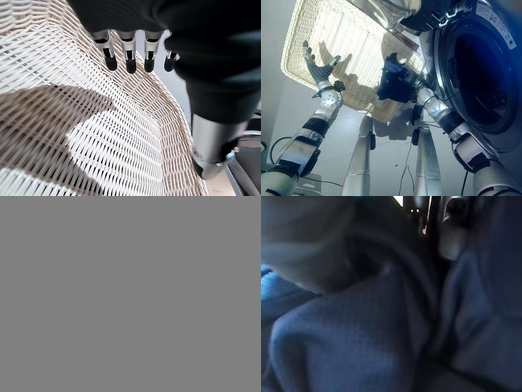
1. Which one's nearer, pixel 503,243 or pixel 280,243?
pixel 280,243
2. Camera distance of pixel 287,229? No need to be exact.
roughly 7 centimetres
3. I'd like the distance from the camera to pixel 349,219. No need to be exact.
roughly 8 centimetres
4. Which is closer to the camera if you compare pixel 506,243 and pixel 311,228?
pixel 311,228
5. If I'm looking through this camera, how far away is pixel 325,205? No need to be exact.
roughly 7 centimetres
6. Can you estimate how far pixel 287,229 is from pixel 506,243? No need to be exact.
roughly 9 centimetres
